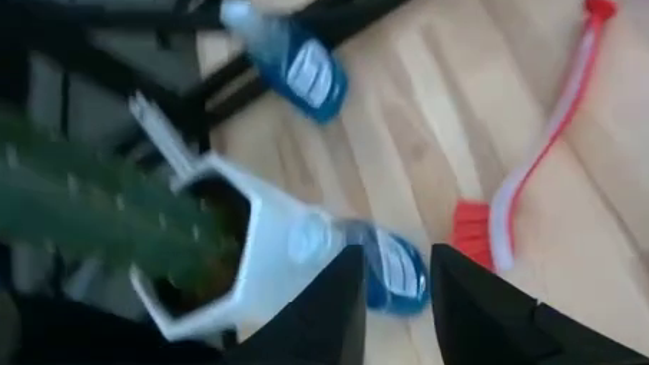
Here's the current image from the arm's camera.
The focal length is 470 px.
Input: Of point <99, 49> and point <507, 196>, which one is farther from the camera?
Output: point <99, 49>
Input: Which of these is closer to the viewer: point <324, 327> or point <52, 201>?
Output: point <324, 327>
Input: Point <411, 203> is how far from the camera (centimetres)?
Output: 43.4
Input: What's the camera's distance to point <186, 319> (centimetres)?
Output: 35.5
Input: Could you estimate how far point <55, 98> is from the camera (centimetres)?
Output: 290.3
Input: how far is it point <507, 196> to point <55, 98>
Measure in centimetres.
Output: 312.2
